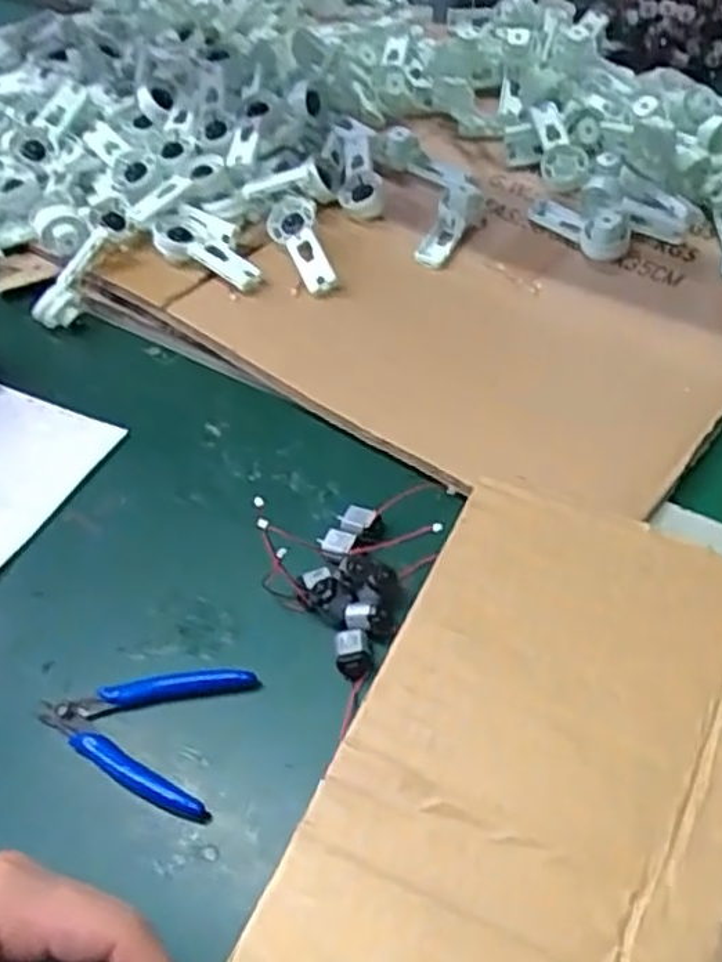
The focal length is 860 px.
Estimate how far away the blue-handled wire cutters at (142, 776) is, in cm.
46.4
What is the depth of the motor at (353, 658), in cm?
47.8
